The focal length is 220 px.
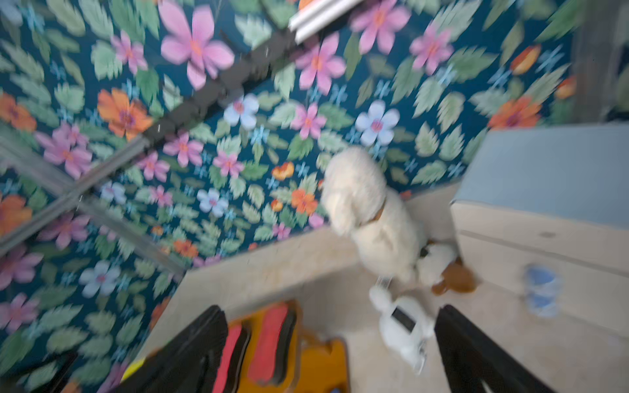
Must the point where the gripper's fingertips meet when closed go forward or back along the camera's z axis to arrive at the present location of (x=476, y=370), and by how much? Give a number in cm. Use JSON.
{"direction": "back", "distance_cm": 2.7}

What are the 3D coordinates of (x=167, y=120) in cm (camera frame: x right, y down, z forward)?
(-34.7, -14.8, 48.9)

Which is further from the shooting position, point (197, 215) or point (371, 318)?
point (197, 215)

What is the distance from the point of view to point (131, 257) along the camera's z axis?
0.754 meters

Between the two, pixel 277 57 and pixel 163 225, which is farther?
pixel 163 225

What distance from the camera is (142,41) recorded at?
41.4 centimetres

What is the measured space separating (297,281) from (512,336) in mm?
384

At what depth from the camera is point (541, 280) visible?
231 mm

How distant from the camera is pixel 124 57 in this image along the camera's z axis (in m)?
0.434

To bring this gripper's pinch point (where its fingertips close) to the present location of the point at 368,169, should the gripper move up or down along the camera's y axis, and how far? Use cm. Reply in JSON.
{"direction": "up", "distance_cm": 8.3}

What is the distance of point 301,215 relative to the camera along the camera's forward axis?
639 mm

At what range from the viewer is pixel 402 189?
0.549 meters

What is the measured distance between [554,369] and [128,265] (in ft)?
3.419

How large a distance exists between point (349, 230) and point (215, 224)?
0.533 m

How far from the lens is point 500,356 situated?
6.6 centimetres

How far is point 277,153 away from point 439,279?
0.409 metres

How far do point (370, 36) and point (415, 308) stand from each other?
0.417m

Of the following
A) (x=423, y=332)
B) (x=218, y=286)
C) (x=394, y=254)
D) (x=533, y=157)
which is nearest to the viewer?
(x=533, y=157)

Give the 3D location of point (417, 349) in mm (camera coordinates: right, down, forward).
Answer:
(127, 201, 300)

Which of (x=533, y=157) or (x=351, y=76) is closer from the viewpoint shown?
(x=533, y=157)

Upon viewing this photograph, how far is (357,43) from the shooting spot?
1.273 ft

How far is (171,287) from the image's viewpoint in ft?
2.734

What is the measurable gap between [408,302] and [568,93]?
0.464 metres

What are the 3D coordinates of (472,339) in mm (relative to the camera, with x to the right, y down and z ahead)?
(49, 45, 72)

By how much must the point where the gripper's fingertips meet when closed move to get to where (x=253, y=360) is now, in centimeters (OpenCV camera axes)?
(-8.0, 12.5, 15.0)

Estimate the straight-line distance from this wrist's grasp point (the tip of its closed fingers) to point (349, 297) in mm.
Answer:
358

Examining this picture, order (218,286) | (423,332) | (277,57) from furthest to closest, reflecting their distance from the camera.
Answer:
(218,286)
(277,57)
(423,332)
